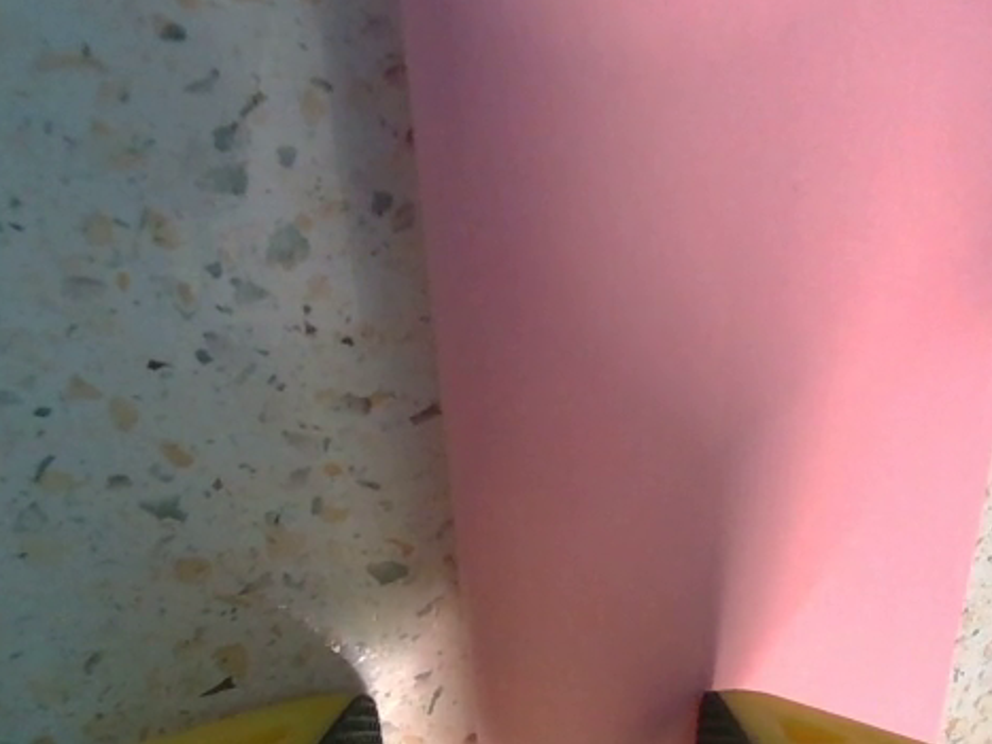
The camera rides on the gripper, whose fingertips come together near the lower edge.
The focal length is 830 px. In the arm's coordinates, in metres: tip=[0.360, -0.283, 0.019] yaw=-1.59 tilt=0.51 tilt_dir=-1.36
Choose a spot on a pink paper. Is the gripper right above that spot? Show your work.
Pink paper: at (729, 149)
Spot straight below the gripper: (513, 705)
Offset right in the image ≈ 0.025 m
Offset up in the image ≈ 0.060 m
Image right, in the arm's axes = (cos(yaw), sin(yaw)) = (cos(-1.59), sin(-1.59)) = (-0.019, -1.000)
Image up, in the arm's axes = (-sin(yaw), cos(yaw)) = (1.000, -0.019)
Move = offset right * image right + offset up * image up = 0.025 * (-0.019, -1.000) + 0.060 * (1.000, -0.019) = (0.060, -0.026) m
New position = tip + move = (0.360, -0.283) + (0.060, -0.026) = (0.420, -0.309) m
Length of the move = sqrt(0.060^2 + (-0.026)^2) = 0.065 m
Lined up (within 0.02 m)? 0.065 >= 0.02, so no
